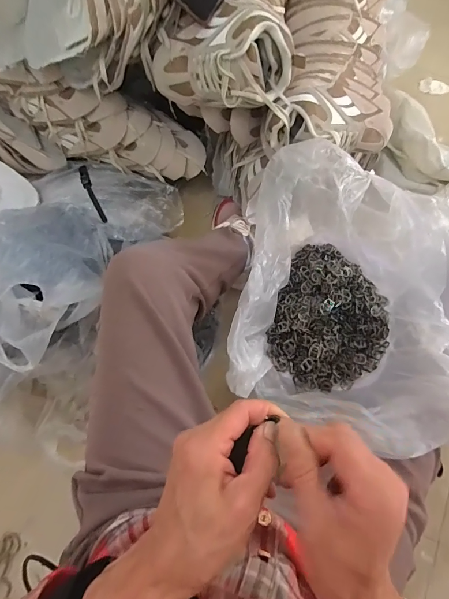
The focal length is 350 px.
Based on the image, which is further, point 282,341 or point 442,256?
point 282,341

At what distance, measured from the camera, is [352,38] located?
591 mm

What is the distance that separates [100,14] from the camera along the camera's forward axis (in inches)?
20.15

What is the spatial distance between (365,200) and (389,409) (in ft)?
1.137

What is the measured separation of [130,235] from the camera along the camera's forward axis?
0.744 metres

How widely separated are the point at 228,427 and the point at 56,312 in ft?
1.601

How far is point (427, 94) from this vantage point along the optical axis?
98.0 centimetres

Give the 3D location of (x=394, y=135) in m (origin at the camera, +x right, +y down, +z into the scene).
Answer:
(0.419, -0.404, 0.798)

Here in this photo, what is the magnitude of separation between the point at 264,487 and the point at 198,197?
0.830m

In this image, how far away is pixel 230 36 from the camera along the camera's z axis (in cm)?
50.9

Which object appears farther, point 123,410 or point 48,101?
point 48,101

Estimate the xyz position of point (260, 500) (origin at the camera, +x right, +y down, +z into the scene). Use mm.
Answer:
(23, 120, 217)

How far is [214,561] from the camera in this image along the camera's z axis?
0.208 m

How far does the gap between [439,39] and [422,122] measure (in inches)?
21.87

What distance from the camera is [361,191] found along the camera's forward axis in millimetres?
519

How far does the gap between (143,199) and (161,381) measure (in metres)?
0.495

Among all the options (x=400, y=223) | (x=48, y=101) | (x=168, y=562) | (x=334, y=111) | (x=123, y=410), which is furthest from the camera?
(x=48, y=101)

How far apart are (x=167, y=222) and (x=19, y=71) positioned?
0.398 metres

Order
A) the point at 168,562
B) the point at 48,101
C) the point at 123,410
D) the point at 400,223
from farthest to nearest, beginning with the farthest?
1. the point at 48,101
2. the point at 400,223
3. the point at 123,410
4. the point at 168,562

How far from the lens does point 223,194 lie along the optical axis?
89.9 centimetres

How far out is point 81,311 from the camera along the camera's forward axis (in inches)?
26.21

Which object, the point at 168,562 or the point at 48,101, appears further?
the point at 48,101

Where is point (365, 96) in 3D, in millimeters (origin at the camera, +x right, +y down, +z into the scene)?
(263, -379, 603)
